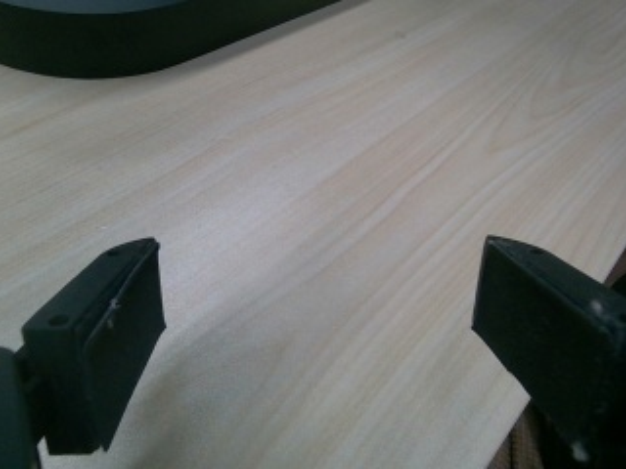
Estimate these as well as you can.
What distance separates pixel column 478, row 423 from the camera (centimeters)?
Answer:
14.3 centimeters
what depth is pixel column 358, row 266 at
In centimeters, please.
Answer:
15.9 centimeters
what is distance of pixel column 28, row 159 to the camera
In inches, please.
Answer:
5.6 inches
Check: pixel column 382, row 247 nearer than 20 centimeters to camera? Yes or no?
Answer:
yes
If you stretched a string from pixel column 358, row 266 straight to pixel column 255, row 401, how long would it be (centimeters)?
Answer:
6.1 centimeters
